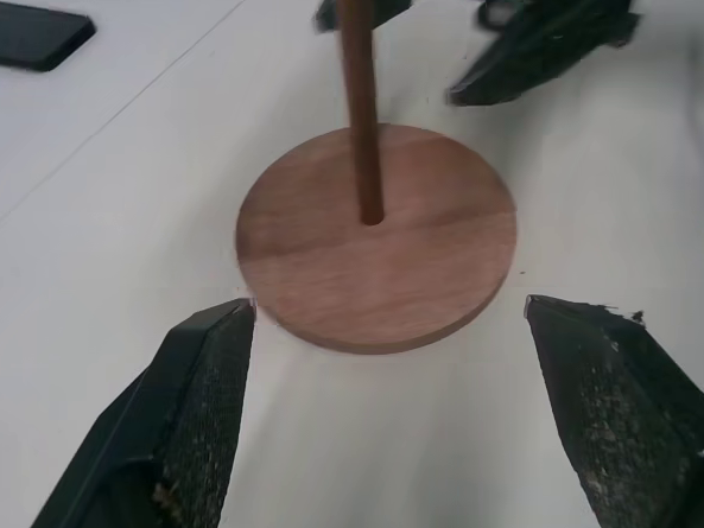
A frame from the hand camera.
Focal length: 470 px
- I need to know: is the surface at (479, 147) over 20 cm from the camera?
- Yes
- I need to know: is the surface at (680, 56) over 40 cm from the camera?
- No
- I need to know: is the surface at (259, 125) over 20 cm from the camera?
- Yes
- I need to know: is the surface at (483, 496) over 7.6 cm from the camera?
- Yes
